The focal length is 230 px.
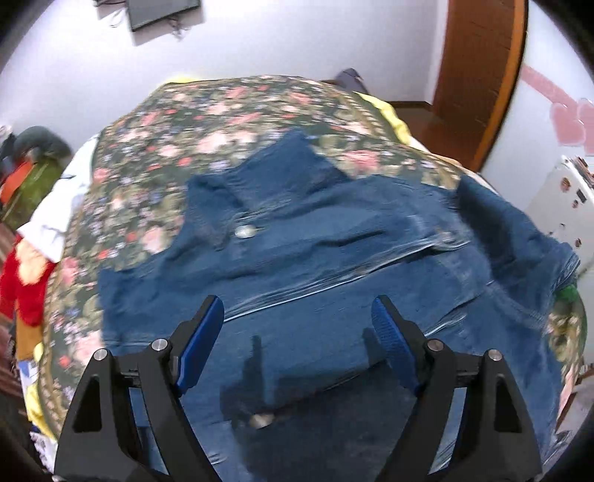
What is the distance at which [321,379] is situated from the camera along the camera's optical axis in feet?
0.503

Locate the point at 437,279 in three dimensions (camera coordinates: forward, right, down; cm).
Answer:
(15.8, 11.4, 3.3)

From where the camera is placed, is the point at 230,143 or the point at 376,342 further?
the point at 230,143

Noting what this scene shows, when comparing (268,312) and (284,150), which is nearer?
(268,312)

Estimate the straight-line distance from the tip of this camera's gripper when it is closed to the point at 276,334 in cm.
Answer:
7.0

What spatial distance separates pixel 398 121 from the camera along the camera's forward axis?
1.380 ft

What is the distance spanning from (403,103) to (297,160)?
81.11 inches

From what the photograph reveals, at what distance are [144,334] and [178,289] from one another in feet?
0.246

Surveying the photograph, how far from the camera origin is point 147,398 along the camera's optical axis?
0.043 m

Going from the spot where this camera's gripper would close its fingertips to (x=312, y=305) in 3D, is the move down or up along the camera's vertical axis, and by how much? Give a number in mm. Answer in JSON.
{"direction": "down", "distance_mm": 23}

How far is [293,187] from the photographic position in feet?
0.884

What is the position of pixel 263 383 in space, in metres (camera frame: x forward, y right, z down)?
(0.159, -0.028, 0.119)

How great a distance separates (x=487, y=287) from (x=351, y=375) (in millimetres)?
152

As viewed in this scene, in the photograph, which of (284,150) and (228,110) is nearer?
(284,150)

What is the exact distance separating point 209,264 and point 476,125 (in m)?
2.098

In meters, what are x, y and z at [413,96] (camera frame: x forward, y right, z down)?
(1.633, 1.083, -1.334)

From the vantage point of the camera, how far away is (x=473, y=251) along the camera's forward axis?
6.35 inches

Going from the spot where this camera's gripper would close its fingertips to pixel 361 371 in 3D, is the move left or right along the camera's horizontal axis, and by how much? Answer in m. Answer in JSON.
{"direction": "right", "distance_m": 0.049}

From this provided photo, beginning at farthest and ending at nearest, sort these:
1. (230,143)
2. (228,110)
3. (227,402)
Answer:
1. (228,110)
2. (230,143)
3. (227,402)

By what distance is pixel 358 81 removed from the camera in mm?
1232

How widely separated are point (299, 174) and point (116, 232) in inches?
12.55

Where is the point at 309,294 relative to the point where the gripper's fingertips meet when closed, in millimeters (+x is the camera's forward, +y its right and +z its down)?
(67, 11, 14)

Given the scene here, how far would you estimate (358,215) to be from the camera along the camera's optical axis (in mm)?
243

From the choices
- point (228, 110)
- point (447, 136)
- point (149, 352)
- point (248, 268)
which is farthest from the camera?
point (447, 136)

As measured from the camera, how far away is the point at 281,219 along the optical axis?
10.40 inches

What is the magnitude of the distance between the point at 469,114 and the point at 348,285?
2.077 metres

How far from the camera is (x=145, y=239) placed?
0.302 metres
